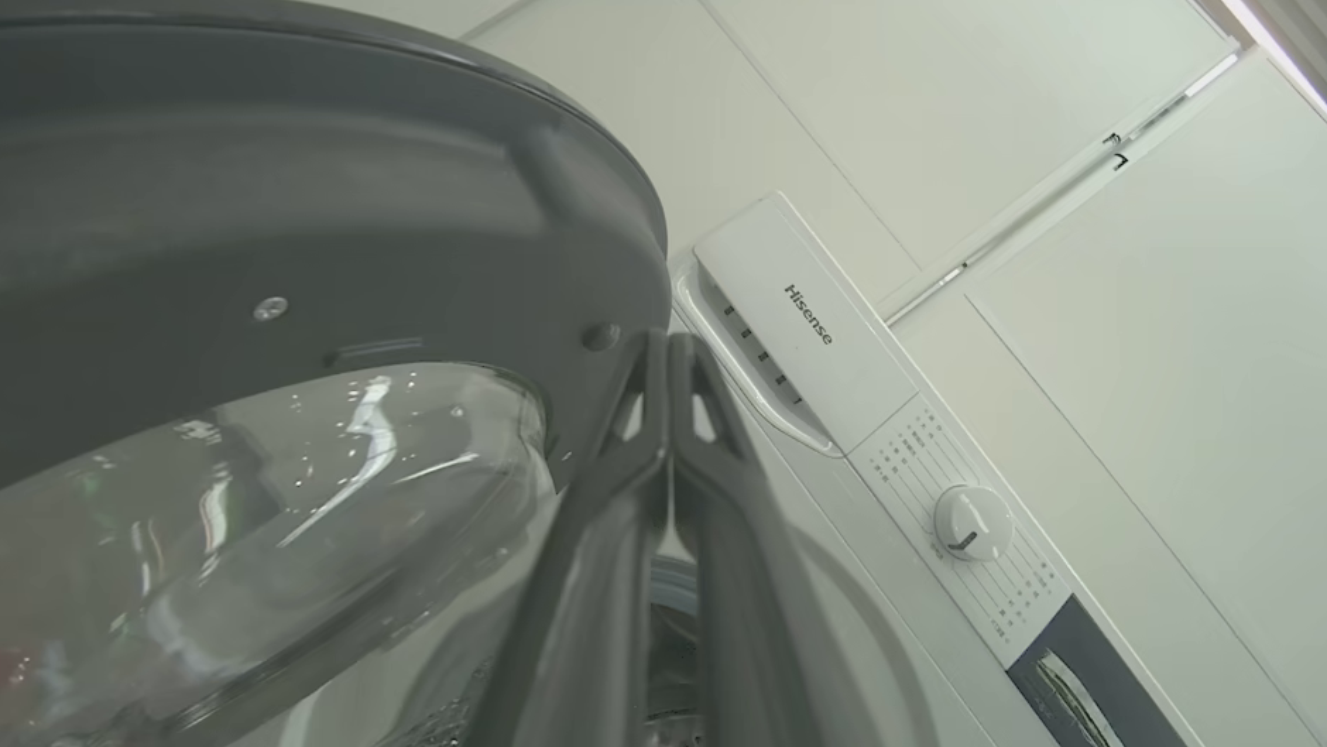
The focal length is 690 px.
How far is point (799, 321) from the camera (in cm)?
45.4
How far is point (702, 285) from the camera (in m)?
0.46
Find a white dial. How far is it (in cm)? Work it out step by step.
Pixel: (973, 523)
Edges: (933, 522), (1012, 522)
Size in pixels = 1012 - 933 = 79 px
Physical size ≈ 5.3 cm
Depth = focal length × physical size / size in pixels = 690 × 5.3 / 79 = 46.3 cm
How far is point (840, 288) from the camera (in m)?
0.46
